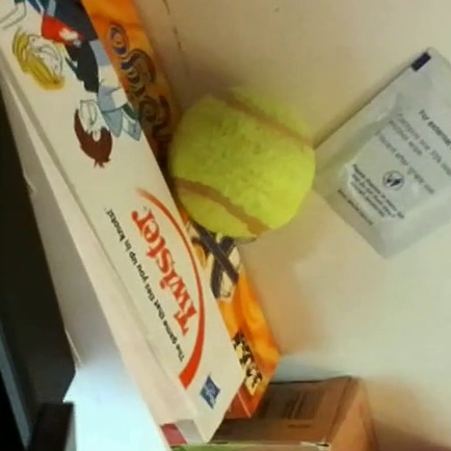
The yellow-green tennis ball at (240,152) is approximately 0.059 m in width.
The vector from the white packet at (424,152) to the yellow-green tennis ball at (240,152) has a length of 0.083 m.
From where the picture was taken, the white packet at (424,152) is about 0.320 m away.
